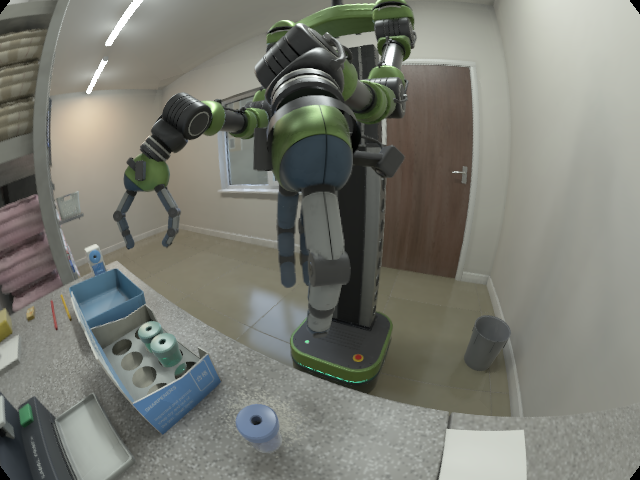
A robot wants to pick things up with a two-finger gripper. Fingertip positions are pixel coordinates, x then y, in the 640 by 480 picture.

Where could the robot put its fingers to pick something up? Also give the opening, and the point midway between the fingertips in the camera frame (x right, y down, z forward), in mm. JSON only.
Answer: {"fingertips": [[234, 444], [290, 422]], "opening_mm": 59, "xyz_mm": [-53, 180, 162]}

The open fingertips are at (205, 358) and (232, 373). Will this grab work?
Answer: No

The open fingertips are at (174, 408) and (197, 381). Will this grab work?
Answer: No

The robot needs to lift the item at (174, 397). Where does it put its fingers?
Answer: [[94, 388], [127, 363]]

